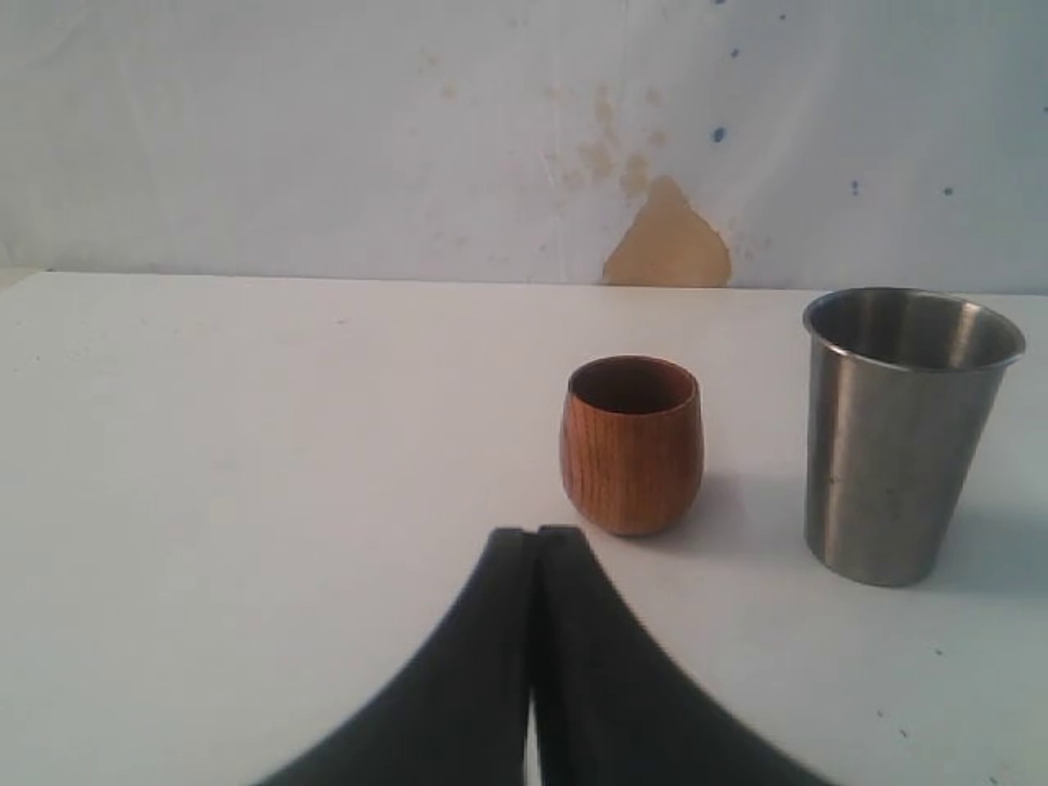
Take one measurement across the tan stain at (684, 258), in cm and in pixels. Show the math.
True size ≈ 9.7 cm
Opposite edges: (631, 226), (726, 283)
Size in pixels = sqrt((726 - 631)^2 + (283 - 226)^2) = 111 px
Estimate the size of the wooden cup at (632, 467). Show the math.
True size ≈ 9.9 cm
Opposite edges: (632, 356), (632, 536)
Size in pixels = 536 - 356 = 180 px
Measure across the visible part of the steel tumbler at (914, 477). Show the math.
True size ≈ 14.0 cm
Opposite edges: (913, 290), (915, 583)
Size in pixels = sqrt((915 - 913)^2 + (583 - 290)^2) = 293 px
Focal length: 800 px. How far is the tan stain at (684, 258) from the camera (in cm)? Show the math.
Depth = focal length * true size / size in pixels = 800 * 9.7 / 111 = 69.9 cm
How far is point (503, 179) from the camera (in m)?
0.675
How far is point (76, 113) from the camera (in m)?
0.701
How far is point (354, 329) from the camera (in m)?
0.650
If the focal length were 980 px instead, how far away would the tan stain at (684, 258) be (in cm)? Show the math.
Depth = focal length * true size / size in pixels = 980 * 9.7 / 111 = 85.6 cm
